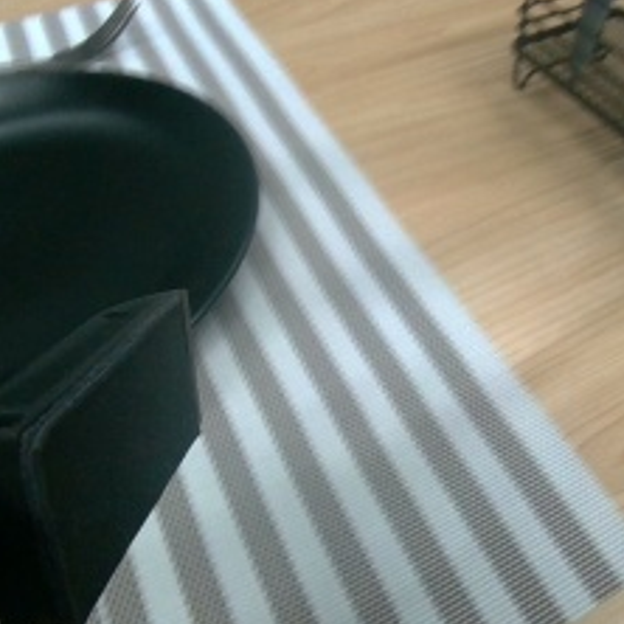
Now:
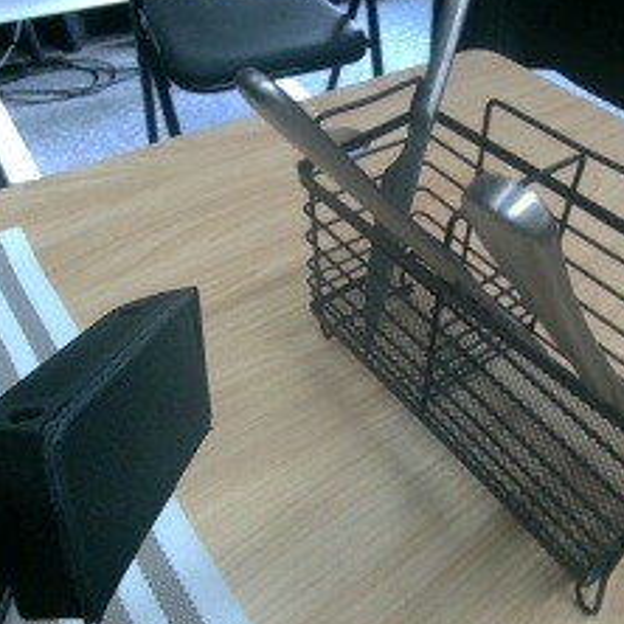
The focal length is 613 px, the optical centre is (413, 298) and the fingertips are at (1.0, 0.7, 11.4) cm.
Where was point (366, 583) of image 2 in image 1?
[570, 282]
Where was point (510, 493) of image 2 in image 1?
out of view
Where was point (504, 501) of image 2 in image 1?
out of view
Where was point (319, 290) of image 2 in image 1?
[526, 31]
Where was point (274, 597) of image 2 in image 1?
[479, 282]
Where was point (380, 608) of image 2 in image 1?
[579, 305]
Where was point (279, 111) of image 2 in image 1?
out of view
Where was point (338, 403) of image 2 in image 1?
[532, 142]
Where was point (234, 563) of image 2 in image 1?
[438, 253]
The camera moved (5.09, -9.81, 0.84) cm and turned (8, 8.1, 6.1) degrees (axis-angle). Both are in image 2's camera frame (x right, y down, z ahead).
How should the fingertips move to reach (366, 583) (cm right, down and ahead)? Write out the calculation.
Match in image 1: (570, 282)
Lens distortion: small
Corrected for the turn = (570, 282) rotated by (-8, -8.1, -6.1) degrees = (483, 355)
Disparity in y = 355 − 583 = -228 px
Pixels from centre = 355 − 298 = 57 px
Depth = (focal length × move down − pixels from centre × move ahead) / disparity = (613 × (-9.81) − 57 × 0.84) / (-228) = (-6013.53 − 47.88) / (-228) = -6061.41 / (-228) = 26.6 cm
Right of the camera = (x − centre x) × depth / focal length = (366 − 413) × 26.6 / 613 = -2.0 cm
Down from the camera = (y − centre y) × depth / focal length = (583 − 298) × 26.6 / 613 = 12.4 cm
Offset = (right, down, depth) − fingertips = (-2.0, 12.4, 26.6) − (1.0, 0.7, 11.4) = (-3.0, 11.7, 15.2) cm
Between the fingers? no
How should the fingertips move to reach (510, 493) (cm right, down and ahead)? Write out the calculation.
Match in image 1: out of view, so can't triangulate
Estimated depth ≈ 29.1 cm
Right of the camera = (x − centre x) × depth / focal length = (510 − 413) × 29.1 / 613 = 4.6 cm
Down from the camera = (y − centre y) × depth / focal length = (493 − 298) × 29.1 / 613 = 9.3 cm
Offset = (right, down, depth) − fingertips = (4.6, 9.3, 29.1) − (1.0, 0.7, 11.4) = (3.6, 8.6, 17.7) cm
Between the fingers? no
